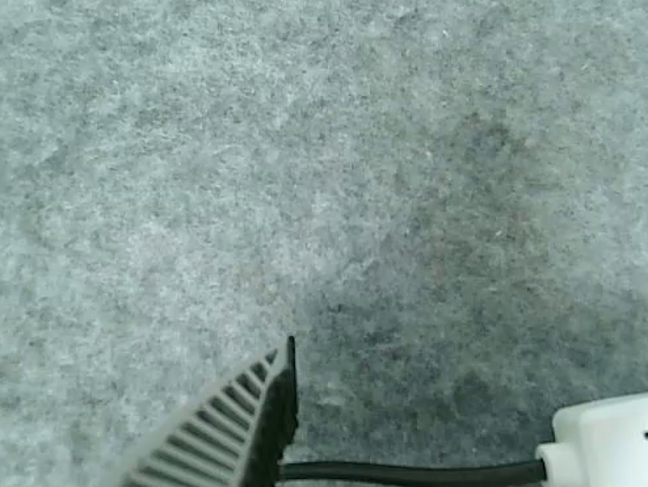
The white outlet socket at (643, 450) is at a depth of 141mm.
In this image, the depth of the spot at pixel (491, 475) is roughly 146mm.
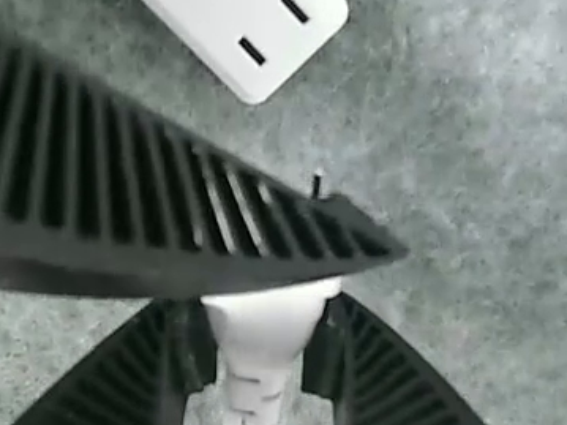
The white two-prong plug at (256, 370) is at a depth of 123mm.
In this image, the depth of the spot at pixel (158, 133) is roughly 76mm.
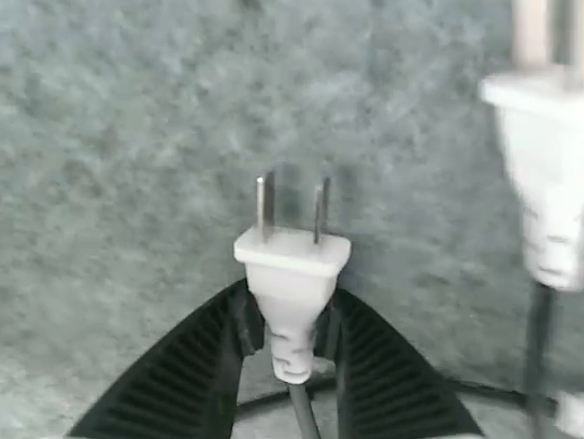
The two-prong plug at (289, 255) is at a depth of 102mm.
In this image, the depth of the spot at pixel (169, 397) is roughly 88mm.
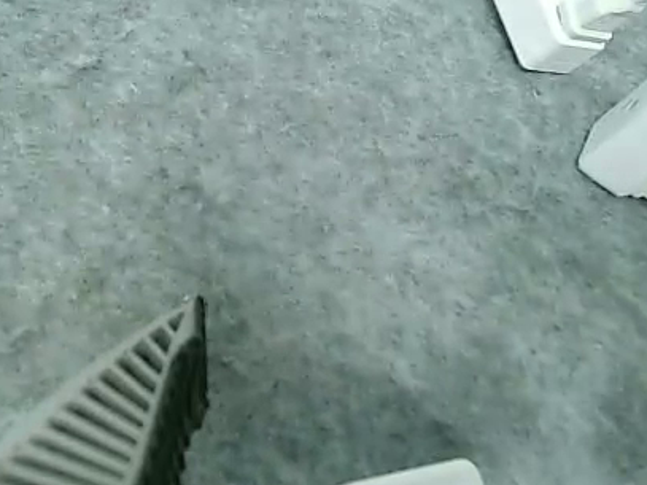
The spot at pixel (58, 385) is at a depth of 157mm.
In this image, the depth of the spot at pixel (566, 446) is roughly 203mm.
